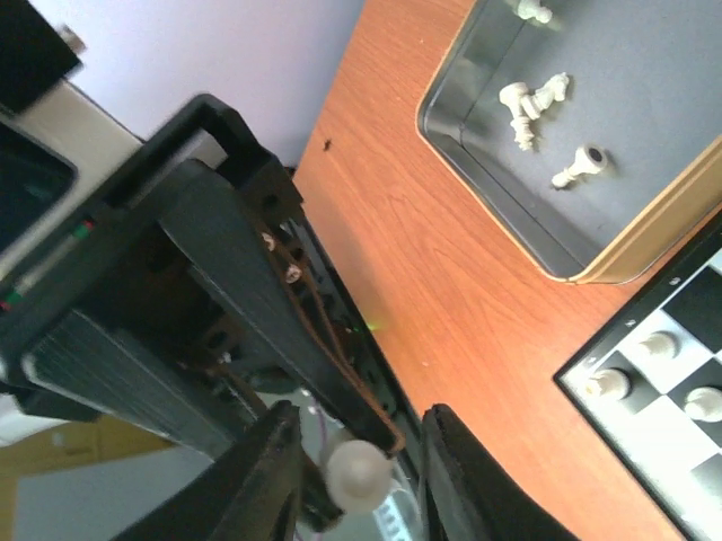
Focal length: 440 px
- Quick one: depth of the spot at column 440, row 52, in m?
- Approximately 0.394 meters.
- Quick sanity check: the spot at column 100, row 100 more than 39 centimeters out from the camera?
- Yes.
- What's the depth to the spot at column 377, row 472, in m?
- 0.096 meters.
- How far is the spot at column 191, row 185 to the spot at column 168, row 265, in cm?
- It's about 2.5 centimeters.
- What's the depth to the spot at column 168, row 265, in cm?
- The camera is 12.0 centimeters from the spot at column 168, row 265.
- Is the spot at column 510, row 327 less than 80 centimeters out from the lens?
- Yes.
